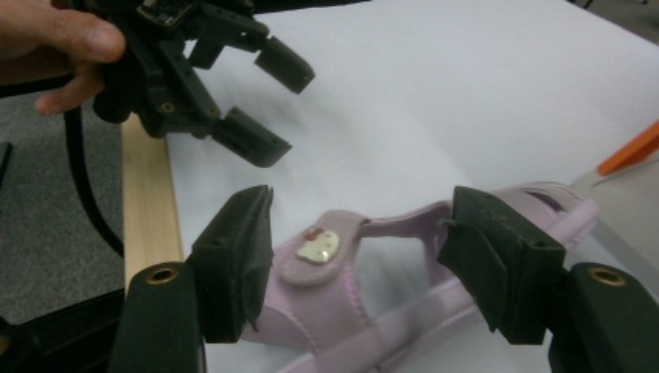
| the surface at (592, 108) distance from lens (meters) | 0.289 |
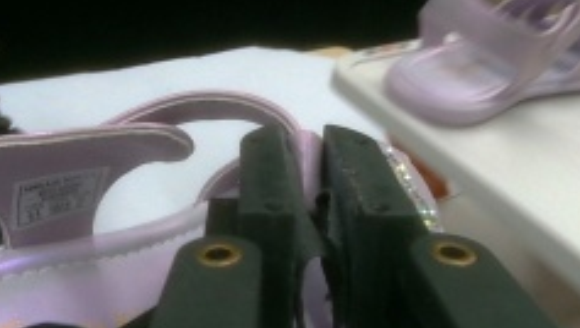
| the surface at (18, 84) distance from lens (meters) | 0.531 |
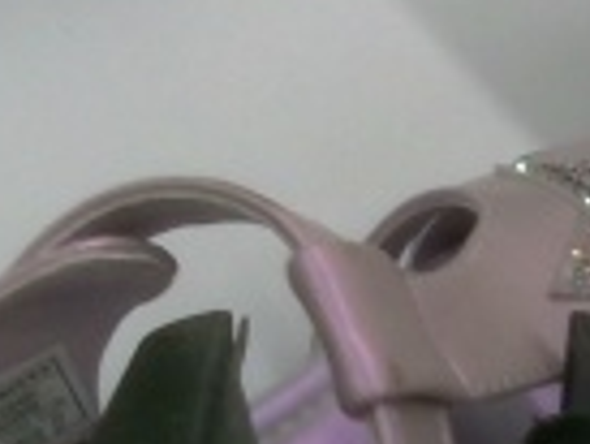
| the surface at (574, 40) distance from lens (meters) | 0.230 |
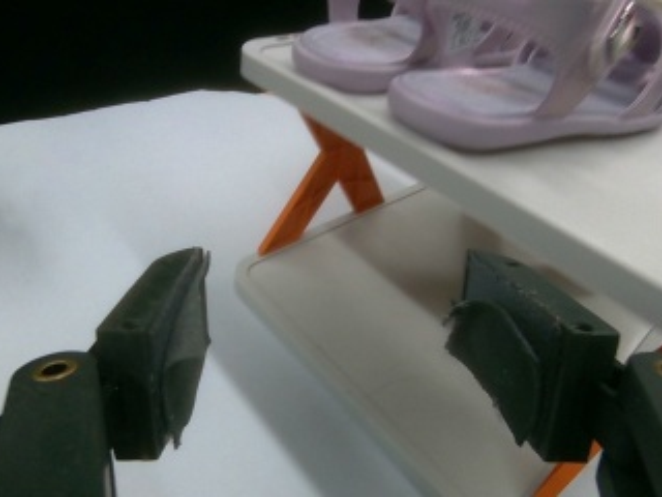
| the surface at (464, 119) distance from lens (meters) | 0.162 |
